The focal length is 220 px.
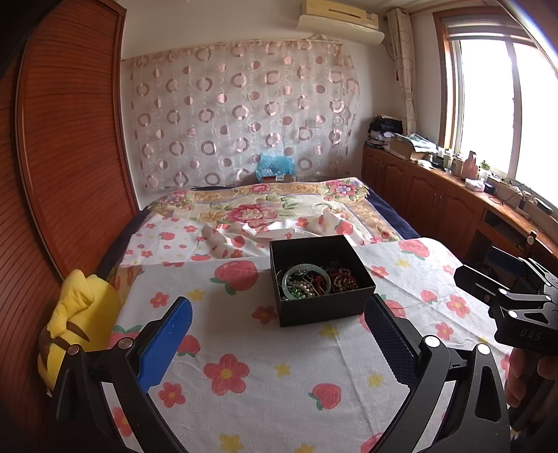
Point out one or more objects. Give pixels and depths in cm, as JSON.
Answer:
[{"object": "cloth", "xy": [286, 366], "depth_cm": 21.9}]

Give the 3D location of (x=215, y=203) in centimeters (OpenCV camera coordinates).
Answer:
(-38.3, -20.4, 125.0)

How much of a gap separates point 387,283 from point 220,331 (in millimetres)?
274

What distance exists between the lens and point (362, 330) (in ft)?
0.835

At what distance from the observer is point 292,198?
4.217ft

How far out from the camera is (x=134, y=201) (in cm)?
107.2

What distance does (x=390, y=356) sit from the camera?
73 millimetres

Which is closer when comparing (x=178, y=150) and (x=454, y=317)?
(x=454, y=317)

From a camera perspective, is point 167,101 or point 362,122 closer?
point 167,101

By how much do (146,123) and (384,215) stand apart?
2.114 meters

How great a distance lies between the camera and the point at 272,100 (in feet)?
5.518

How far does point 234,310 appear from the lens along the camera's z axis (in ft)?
0.952

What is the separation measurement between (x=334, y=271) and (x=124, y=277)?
51.7 centimetres

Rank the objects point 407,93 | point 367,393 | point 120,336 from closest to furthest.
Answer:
point 367,393 → point 120,336 → point 407,93

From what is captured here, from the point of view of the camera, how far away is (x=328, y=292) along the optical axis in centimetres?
28.6

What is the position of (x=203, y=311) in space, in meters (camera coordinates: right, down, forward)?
(-0.110, 0.109, 0.287)

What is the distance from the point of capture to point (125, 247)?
0.739 meters

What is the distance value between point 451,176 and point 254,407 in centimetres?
176.4
